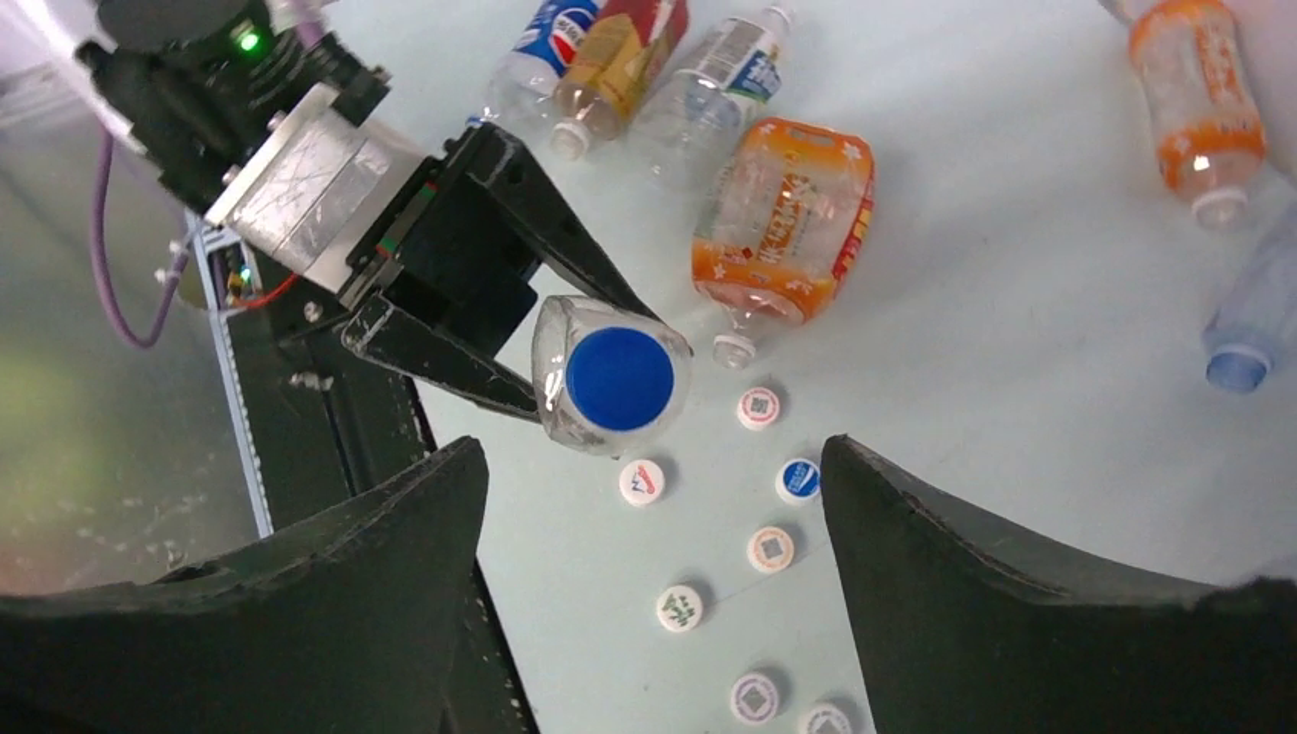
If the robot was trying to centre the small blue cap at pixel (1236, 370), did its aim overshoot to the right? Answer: No.
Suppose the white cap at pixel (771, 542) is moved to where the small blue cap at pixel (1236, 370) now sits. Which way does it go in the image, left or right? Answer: Right.
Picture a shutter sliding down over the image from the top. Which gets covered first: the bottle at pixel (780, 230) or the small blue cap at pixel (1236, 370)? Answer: The bottle.
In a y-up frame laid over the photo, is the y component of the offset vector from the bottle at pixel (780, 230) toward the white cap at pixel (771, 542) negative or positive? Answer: Negative.
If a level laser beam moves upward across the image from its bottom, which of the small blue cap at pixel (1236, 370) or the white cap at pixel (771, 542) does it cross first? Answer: The white cap.
